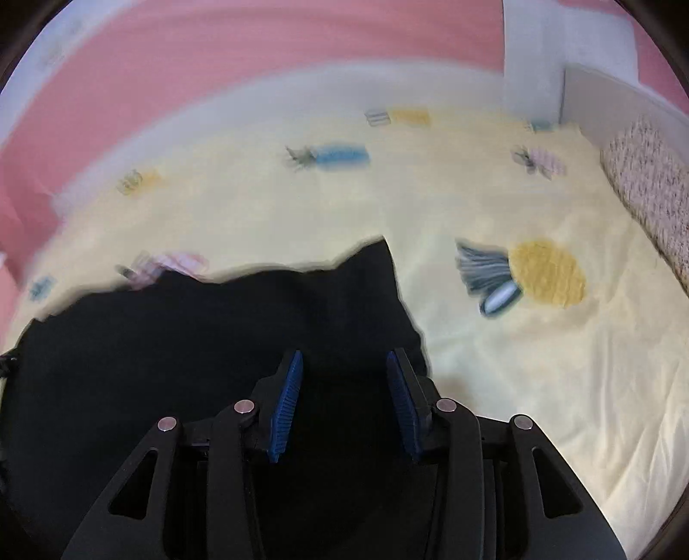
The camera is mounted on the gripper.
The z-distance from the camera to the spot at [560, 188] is 14 inches.
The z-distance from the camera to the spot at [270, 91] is 21 inches.
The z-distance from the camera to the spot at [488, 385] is 6 inches.
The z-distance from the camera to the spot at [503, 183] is 15 inches.
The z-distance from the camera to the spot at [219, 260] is 12 inches.
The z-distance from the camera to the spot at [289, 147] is 21 inches.
